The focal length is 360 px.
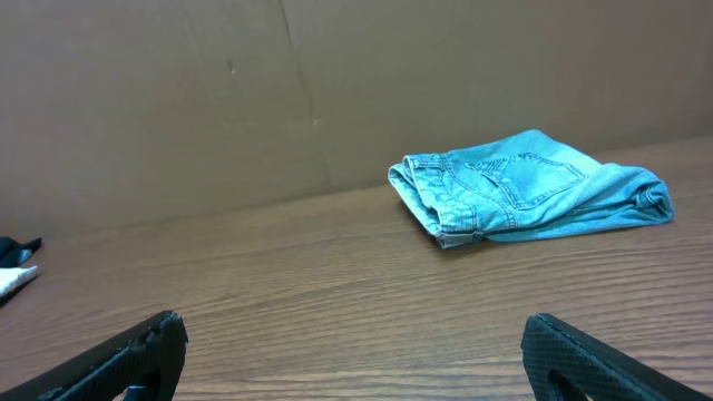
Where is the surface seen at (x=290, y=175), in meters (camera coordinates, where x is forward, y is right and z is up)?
(0.642, -0.112, 0.042)

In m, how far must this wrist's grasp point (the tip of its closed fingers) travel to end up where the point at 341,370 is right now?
0.24

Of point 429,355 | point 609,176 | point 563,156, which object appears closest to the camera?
point 429,355

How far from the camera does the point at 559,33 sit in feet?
1.73

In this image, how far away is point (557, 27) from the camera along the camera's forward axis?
522 millimetres

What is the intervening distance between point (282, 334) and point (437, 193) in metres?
0.25

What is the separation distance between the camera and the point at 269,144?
614 millimetres

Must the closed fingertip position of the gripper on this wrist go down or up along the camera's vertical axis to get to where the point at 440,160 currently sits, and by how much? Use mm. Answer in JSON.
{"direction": "up", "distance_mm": 89}

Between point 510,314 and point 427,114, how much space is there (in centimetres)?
35.5

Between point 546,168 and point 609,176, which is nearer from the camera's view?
point 609,176

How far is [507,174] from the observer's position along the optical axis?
0.50 m

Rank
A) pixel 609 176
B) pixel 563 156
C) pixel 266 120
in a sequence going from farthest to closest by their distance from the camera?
1. pixel 266 120
2. pixel 563 156
3. pixel 609 176

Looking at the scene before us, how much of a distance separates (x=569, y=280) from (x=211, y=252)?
1.544 ft

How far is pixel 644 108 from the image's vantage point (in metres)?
0.57

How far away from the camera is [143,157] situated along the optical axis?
633 millimetres

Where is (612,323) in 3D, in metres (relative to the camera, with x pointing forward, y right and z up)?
(0.295, 0.213, -0.103)

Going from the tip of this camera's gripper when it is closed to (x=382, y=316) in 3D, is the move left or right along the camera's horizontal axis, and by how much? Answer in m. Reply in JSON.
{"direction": "right", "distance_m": 0.029}

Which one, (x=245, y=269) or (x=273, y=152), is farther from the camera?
(x=273, y=152)

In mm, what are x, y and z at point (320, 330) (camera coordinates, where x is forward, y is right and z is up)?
(357, -33, -130)

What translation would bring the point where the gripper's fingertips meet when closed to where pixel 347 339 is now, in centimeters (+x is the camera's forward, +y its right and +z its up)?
(24.4, -0.6, -9.7)

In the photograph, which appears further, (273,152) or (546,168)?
(273,152)

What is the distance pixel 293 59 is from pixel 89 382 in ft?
1.78

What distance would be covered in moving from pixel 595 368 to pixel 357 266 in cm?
37.8

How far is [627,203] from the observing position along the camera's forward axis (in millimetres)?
408

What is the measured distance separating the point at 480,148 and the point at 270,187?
365mm

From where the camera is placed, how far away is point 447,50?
21.20 inches

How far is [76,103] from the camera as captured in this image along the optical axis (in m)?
0.59
